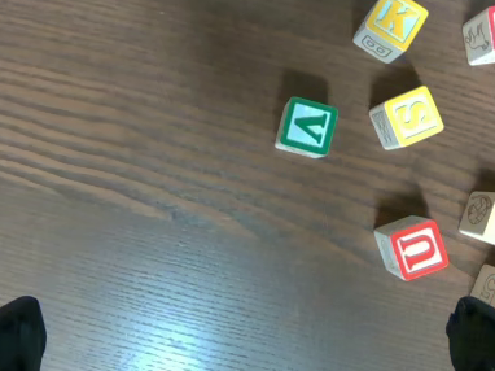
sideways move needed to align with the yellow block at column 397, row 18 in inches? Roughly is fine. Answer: Measured sideways from the fingers, the position of the yellow block at column 397, row 18 is 4 in to the right.
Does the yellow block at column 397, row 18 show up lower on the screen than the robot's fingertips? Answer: No.
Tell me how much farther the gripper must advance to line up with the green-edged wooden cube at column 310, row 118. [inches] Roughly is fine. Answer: The forward offset of the green-edged wooden cube at column 310, row 118 from the gripper's fingertips along the tool axis is 7 in.
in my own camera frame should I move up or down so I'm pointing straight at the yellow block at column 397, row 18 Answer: From the wrist cam's viewpoint, getting the tool on the yellow block at column 397, row 18 means going up.
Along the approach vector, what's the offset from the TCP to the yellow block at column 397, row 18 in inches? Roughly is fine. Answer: To be level with the yellow block at column 397, row 18, the gripper must still advance 8 in.
